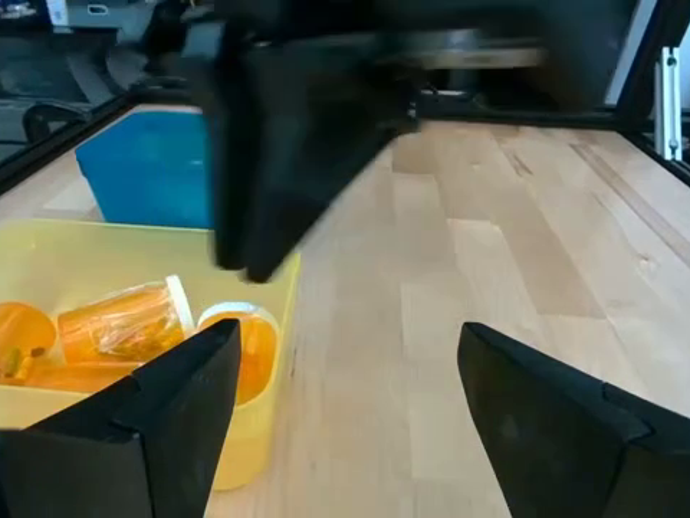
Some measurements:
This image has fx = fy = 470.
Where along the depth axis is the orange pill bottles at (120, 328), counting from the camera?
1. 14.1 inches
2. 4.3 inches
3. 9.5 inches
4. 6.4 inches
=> 3. 9.5 inches
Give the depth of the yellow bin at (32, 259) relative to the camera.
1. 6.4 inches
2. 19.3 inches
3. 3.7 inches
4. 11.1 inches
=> 4. 11.1 inches
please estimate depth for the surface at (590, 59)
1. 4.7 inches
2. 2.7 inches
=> 1. 4.7 inches
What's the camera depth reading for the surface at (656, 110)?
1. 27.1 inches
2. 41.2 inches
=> 1. 27.1 inches
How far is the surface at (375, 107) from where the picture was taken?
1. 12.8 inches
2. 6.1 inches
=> 2. 6.1 inches
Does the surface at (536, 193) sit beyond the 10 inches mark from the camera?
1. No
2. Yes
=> 2. Yes
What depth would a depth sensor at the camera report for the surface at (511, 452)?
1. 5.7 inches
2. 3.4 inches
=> 2. 3.4 inches
